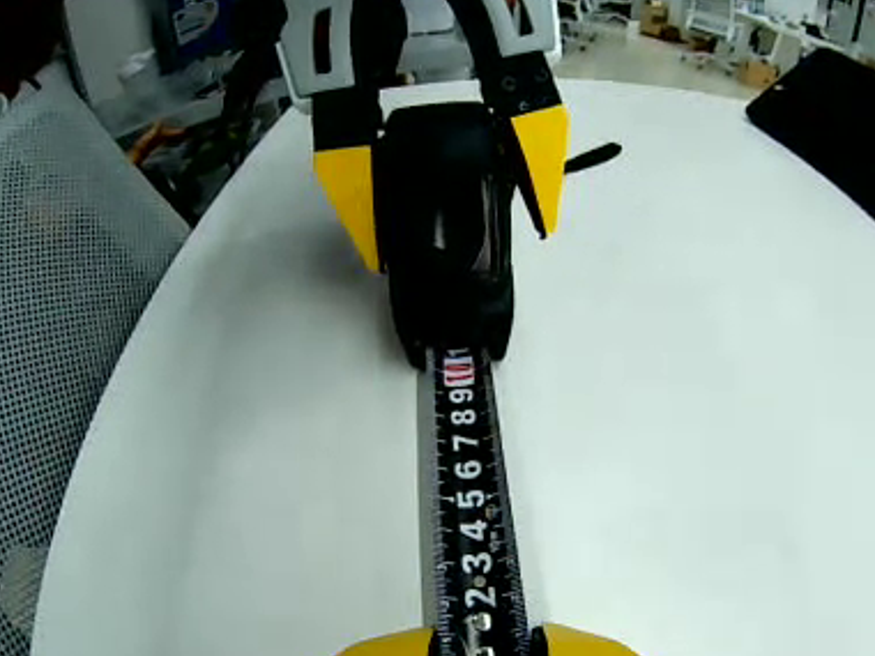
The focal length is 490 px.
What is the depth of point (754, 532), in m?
0.140
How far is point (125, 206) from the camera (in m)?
0.247
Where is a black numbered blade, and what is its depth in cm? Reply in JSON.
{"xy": [480, 620], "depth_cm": 11.5}
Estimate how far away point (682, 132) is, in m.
0.350
